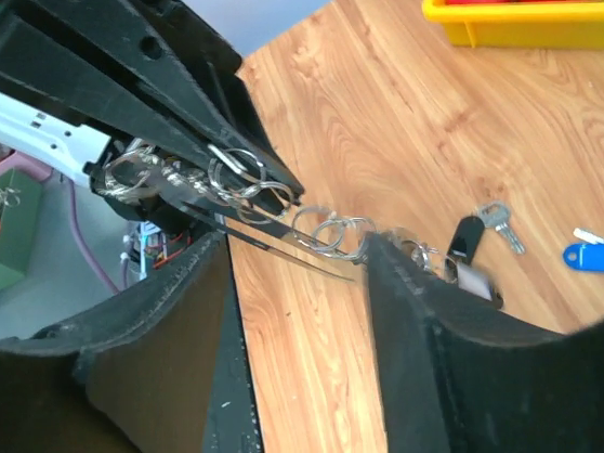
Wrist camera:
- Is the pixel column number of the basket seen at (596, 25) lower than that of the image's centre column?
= no
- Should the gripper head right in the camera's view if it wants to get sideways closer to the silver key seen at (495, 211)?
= yes
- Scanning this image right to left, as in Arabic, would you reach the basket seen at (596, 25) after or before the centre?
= before
